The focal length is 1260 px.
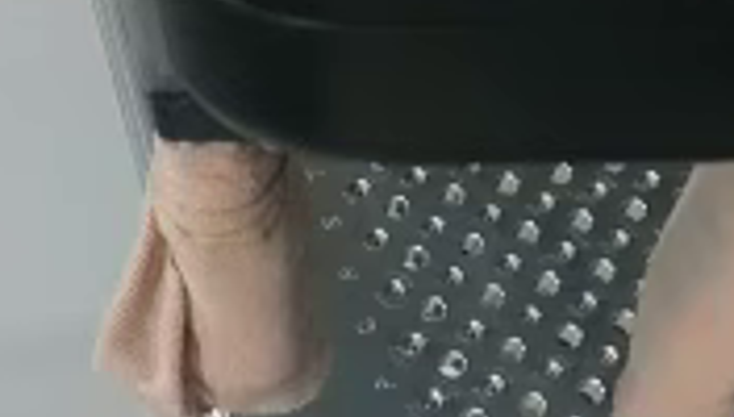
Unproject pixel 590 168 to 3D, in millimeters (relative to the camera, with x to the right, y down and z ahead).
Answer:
(78, -14, 440)

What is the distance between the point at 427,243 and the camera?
0.419 m

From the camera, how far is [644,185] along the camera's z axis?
1.442ft

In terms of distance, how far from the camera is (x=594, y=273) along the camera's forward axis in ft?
1.383

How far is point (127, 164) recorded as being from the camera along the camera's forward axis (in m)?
0.442

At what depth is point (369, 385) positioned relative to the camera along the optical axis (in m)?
0.391

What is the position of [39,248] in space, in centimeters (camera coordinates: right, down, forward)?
(-10.7, 1.3, 41.9)

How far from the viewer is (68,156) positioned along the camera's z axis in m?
0.443

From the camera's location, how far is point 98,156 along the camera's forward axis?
17.52 inches

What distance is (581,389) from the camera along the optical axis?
40.0cm

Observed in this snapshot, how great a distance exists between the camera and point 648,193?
0.438 m
